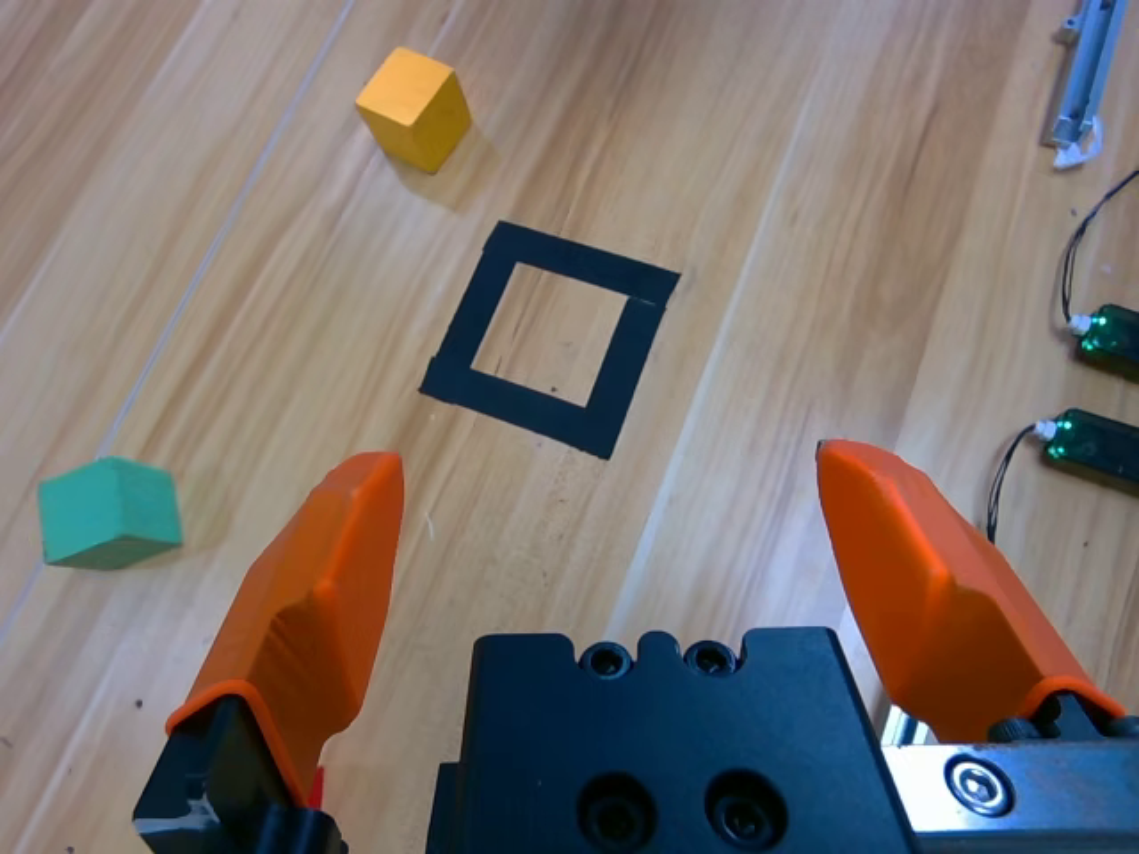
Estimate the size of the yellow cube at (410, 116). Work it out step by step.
Physical size ≈ 5.7 cm
Endpoints: (385, 150), (448, 66)
Size in pixels = √((448 − 385)² + (150 − 66)²) = 105 px
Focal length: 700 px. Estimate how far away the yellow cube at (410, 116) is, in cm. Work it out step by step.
Depth = focal length × physical size / size in pixels = 700 × 5.7 / 105 = 38.0 cm
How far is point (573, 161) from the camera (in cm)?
37.7
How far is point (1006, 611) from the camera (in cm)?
8.7
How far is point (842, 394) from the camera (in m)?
0.321
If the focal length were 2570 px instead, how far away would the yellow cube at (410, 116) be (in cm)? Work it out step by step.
Depth = focal length × physical size / size in pixels = 2570 × 5.7 / 105 = 139.5 cm
